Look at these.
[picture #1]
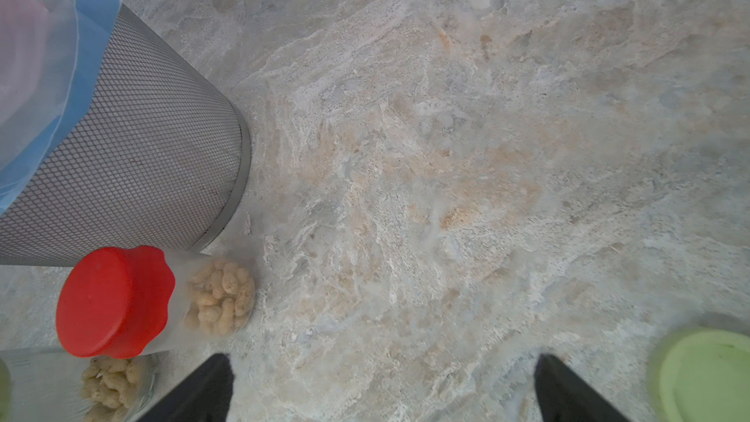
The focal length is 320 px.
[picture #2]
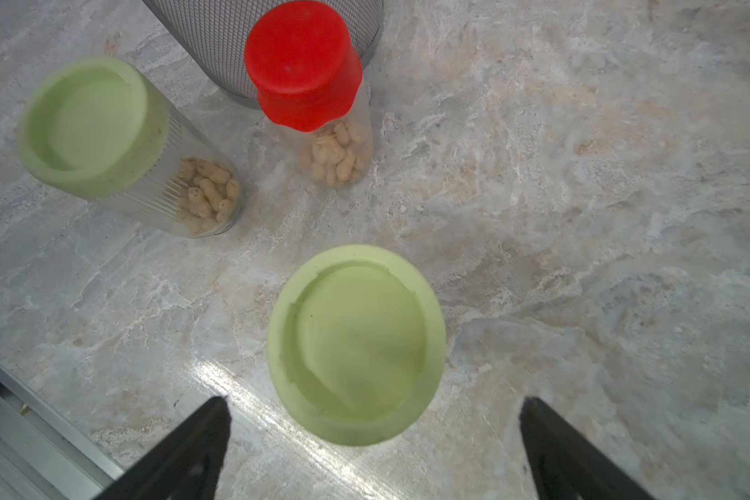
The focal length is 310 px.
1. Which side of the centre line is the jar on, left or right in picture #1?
left
